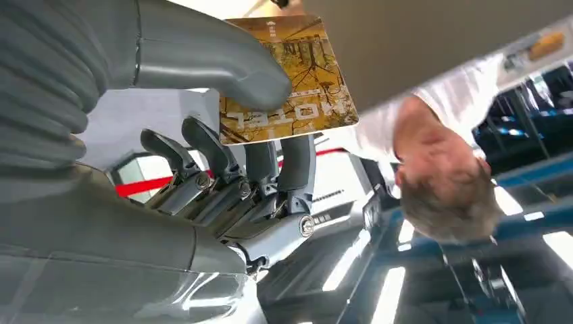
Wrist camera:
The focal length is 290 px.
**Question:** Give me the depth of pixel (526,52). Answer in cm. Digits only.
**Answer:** 204.7

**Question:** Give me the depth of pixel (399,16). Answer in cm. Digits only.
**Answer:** 27.7

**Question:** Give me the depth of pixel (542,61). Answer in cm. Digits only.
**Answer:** 200.6

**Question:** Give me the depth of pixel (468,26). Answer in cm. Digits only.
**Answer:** 24.8

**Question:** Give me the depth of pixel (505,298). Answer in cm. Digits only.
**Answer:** 170.1

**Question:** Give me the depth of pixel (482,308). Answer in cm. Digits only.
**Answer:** 177.7

